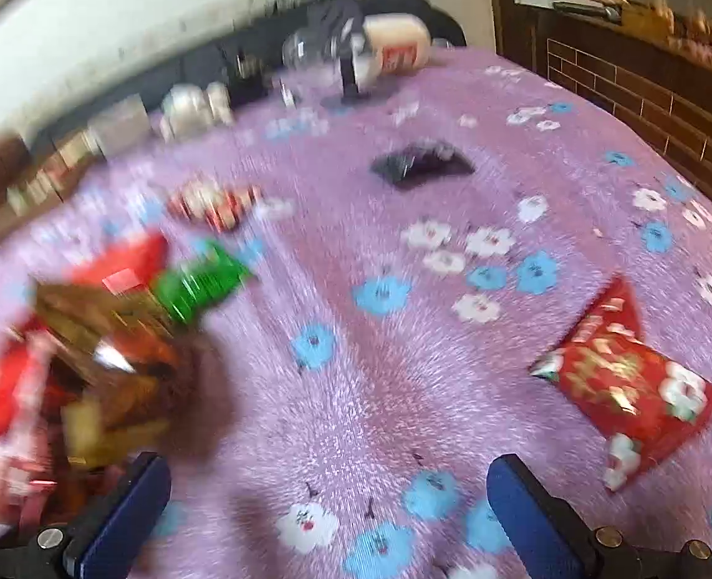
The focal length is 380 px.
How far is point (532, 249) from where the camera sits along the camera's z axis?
0.18 meters

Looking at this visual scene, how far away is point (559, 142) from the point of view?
246 mm

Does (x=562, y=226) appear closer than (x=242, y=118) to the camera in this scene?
Yes

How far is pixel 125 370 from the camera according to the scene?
4.51 inches

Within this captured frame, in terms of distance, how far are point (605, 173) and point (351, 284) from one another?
189mm

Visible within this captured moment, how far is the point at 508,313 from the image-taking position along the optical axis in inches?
6.05

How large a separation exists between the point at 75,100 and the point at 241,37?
2.416ft

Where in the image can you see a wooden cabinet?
[691,85]

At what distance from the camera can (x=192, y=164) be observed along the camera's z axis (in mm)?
340

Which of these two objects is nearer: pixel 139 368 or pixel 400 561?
pixel 400 561

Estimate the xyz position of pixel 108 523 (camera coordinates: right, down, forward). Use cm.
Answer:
(-5.4, 5.0, 5.9)

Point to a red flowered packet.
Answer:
(629, 385)

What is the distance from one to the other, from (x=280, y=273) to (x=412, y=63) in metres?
0.39

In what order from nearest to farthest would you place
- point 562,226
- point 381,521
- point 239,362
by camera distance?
point 381,521, point 239,362, point 562,226

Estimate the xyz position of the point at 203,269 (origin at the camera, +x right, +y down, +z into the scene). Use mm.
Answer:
(-81, -12, 195)

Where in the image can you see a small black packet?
[420, 165]

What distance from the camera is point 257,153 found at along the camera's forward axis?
32.4cm

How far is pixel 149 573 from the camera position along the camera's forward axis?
9.3 centimetres

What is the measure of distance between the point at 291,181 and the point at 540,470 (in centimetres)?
23.7

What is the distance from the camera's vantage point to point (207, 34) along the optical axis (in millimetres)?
1258
